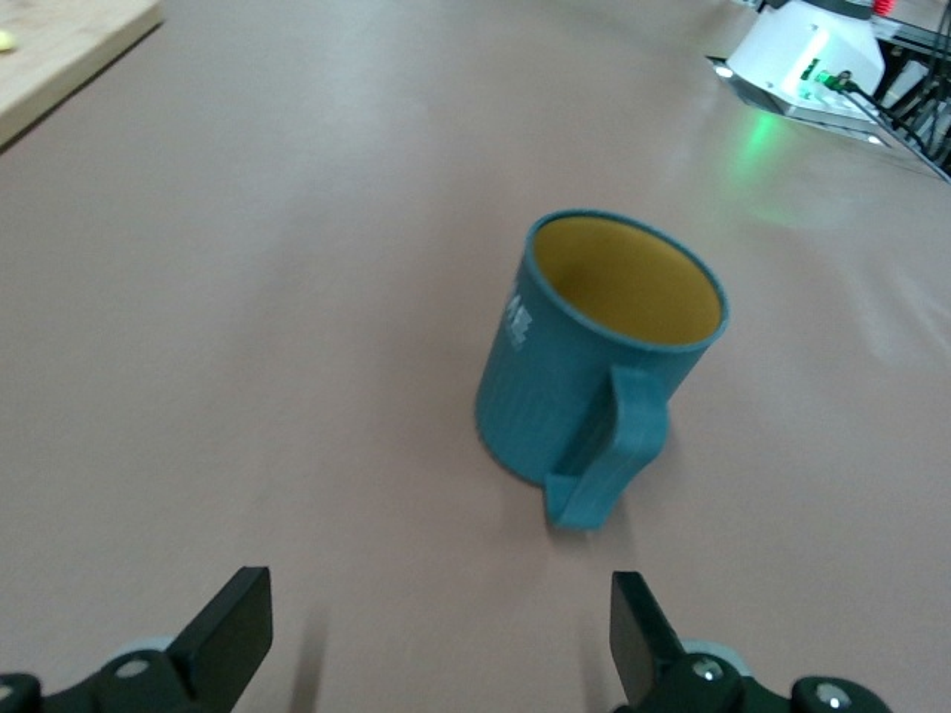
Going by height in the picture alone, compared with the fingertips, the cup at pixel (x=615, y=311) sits higher.
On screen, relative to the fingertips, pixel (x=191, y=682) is lower.
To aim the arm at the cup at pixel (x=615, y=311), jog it 7.2 cm to the right and 7.7 cm up.
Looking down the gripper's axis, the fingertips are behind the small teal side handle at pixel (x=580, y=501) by 5.1 cm.
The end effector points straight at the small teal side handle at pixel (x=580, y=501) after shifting 4.8 cm to the right and 0.6 cm up.
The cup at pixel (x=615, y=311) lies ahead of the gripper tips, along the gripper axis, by 10.7 cm.
